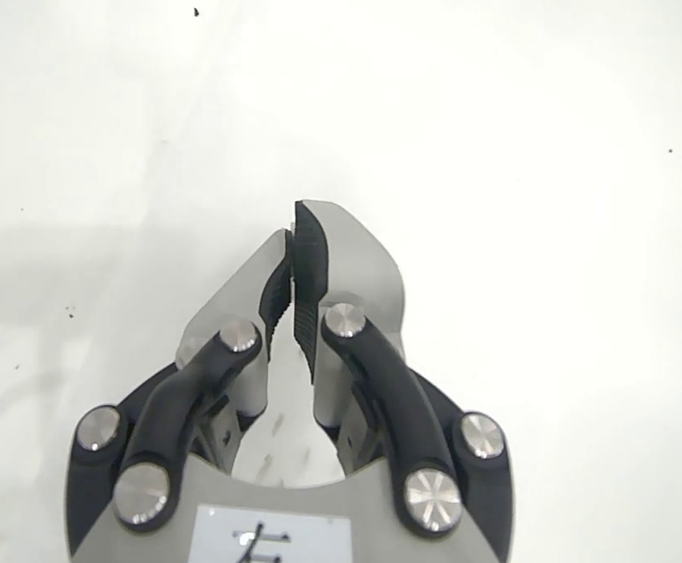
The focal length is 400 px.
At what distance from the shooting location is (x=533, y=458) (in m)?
0.201

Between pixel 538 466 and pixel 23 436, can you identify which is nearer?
pixel 23 436

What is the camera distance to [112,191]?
13.5cm

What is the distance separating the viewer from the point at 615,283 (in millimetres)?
214

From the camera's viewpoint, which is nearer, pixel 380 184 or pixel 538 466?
pixel 380 184

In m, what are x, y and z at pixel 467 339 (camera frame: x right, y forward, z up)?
(0.056, 0.186, -0.025)

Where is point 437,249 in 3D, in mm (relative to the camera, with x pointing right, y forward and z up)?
(43, 180, 14)

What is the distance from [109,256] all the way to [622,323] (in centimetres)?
24.1

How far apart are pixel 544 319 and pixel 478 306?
36mm

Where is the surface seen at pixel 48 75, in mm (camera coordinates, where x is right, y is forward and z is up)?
(-112, 126, 80)

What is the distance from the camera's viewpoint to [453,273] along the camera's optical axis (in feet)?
0.600

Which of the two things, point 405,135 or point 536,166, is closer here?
point 405,135

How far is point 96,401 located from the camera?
0.137 meters

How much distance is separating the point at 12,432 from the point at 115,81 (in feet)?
0.457

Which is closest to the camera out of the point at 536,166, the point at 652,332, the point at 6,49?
the point at 6,49

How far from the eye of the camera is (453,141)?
0.597 ft

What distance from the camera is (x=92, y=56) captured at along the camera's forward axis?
13.0 centimetres

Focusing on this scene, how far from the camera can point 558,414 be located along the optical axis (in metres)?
0.204

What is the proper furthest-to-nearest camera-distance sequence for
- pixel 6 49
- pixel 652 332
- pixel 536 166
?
pixel 652 332, pixel 536 166, pixel 6 49

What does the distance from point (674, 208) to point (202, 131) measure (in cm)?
24.9

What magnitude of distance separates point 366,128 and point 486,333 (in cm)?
10.5

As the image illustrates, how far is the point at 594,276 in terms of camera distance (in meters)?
0.210

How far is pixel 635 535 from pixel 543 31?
26.3 centimetres
